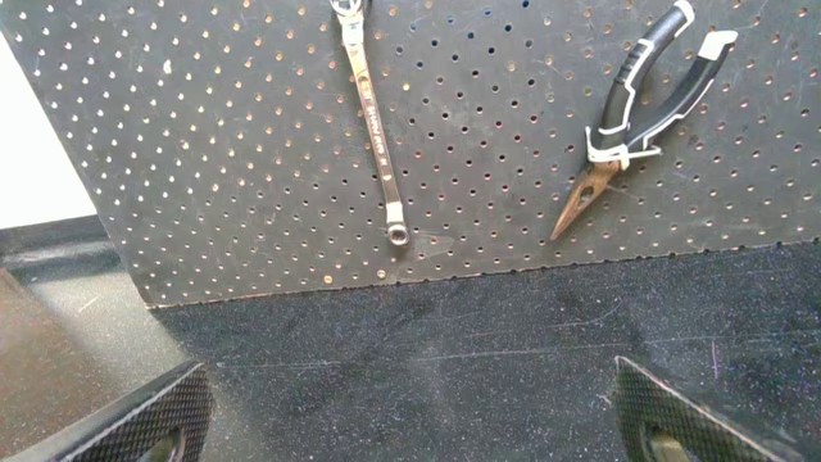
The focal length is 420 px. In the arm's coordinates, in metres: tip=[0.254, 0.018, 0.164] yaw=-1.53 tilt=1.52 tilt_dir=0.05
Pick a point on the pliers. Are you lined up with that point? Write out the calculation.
Pliers: at (620, 105)
Where the gripper would land if it went straight down: below the picture
Gap right in the picture ≈ 0.131 m
Gap up in the picture ≈ 0.219 m
Picture right, in the arm's axes = (cos(yaw), sin(yaw)) = (cos(-1.53), sin(-1.53)) = (0.041, -0.999)
Picture up, in the arm's axes = (-sin(yaw), cos(yaw)) = (0.999, 0.041)
Move = gap right × picture right + gap up × picture up = 0.131 × (0.041, -0.999) + 0.219 × (0.999, 0.041) = (0.224, -0.122) m
New position = tip + move = (0.254, 0.018) + (0.224, -0.122) = (0.478, -0.104) m
Distance to move = √(0.224² + (-0.122)²) = 0.255 m
Lined up (within 0.02 m)? 0.255 ≥ 0.02, so no
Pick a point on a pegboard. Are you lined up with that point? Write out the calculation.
Pegboard: at (193, 167)
Where the gripper would land if it went straight down: below the picture
Gap right in the picture ≈ -0.203 m
Gap up in the picture ≈ 0.260 m
Picture right, in the arm's axes = (cos(yaw), sin(yaw)) = (cos(-1.53), sin(-1.53)) = (0.041, -0.999)
Picture up, in the arm's axes = (-sin(yaw), cos(yaw)) = (0.999, 0.041)
Move = gap right × picture right + gap up × picture up = -0.203 × (0.041, -0.999) + 0.260 × (0.999, 0.041) = (0.251, 0.213) m
New position = tip + move = (0.254, 0.018) + (0.251, 0.213) = (0.505, 0.231) m
Distance to move = √(0.251² + 0.213²) = 0.329 m
Lined up (within 0.02 m)? 0.329 ≥ 0.02, so no
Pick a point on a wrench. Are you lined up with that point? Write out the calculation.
Wrench: at (372, 116)
Where the gripper would land if it went straight down: below the picture
Gap right in the picture ≈ -0.036 m
Gap up in the picture ≈ 0.244 m
Picture right, in the arm's axes = (cos(yaw), sin(yaw)) = (cos(-1.53), sin(-1.53)) = (0.041, -0.999)
Picture up, in the arm's axes = (-sin(yaw), cos(yaw)) = (0.999, 0.041)
Move = gap right × picture right + gap up × picture up = -0.036 × (0.041, -0.999) + 0.244 × (0.999, 0.041) = (0.242, 0.046) m
New position = tip + move = (0.254, 0.018) + (0.242, 0.046) = (0.496, 0.064) m
Distance to move = √(0.242² + 0.046²) = 0.246 m
Lined up (within 0.02 m)? 0.246 ≥ 0.02, so no
